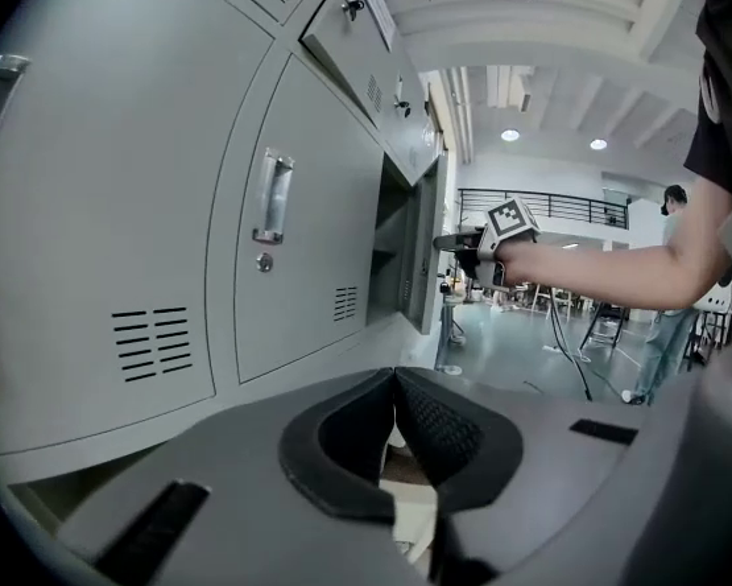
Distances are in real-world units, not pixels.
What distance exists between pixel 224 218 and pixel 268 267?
0.074 m

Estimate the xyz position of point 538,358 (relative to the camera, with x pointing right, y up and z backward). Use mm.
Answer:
(1895, -785, -1713)

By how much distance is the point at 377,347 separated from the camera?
1.804 feet

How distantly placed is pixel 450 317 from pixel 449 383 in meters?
2.108

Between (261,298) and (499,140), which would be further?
(499,140)

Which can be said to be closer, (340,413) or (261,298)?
(340,413)

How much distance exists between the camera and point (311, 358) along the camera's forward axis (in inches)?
12.52

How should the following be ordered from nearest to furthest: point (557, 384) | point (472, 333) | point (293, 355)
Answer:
point (293, 355)
point (557, 384)
point (472, 333)

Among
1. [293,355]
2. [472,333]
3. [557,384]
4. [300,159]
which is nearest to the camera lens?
[300,159]

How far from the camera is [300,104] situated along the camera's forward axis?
19.3cm

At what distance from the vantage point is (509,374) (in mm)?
1494

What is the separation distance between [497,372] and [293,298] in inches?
76.50

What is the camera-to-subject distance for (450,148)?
444.5cm

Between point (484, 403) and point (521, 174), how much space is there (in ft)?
22.824

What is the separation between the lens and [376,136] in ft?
1.179

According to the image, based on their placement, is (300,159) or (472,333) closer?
(300,159)

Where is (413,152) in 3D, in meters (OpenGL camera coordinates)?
(0.153, 0.474, -0.561)

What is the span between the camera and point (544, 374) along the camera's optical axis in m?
1.423

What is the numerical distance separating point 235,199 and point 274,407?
0.641ft

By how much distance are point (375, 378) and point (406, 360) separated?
69.6 centimetres

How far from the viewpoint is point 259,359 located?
23.2 cm

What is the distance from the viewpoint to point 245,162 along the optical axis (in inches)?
6.63

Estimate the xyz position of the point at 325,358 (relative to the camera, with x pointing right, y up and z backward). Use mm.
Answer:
(-73, -116, -349)
